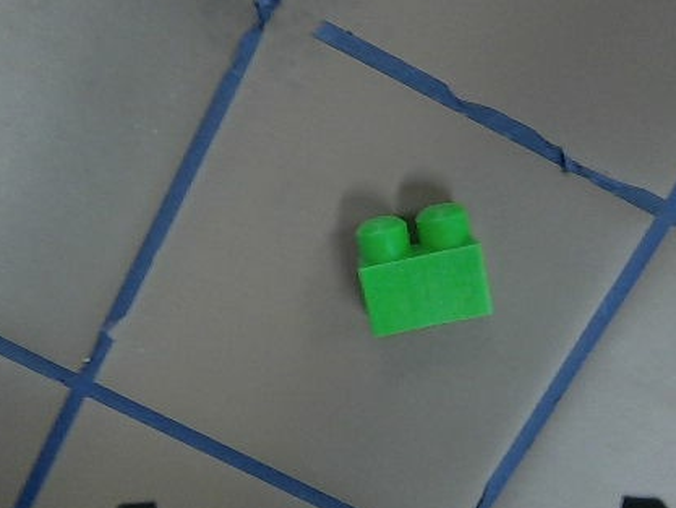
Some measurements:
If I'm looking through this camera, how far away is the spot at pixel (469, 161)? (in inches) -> 15.4 inches from the camera.
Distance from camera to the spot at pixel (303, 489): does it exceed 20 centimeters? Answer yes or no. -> yes
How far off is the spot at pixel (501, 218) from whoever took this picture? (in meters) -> Roughly 0.397 meters.
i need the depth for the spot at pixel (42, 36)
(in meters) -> 0.385 meters or so.
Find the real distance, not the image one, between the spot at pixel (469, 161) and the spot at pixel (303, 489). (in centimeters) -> 20.8 centimeters or so.
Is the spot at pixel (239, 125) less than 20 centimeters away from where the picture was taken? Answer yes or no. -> no
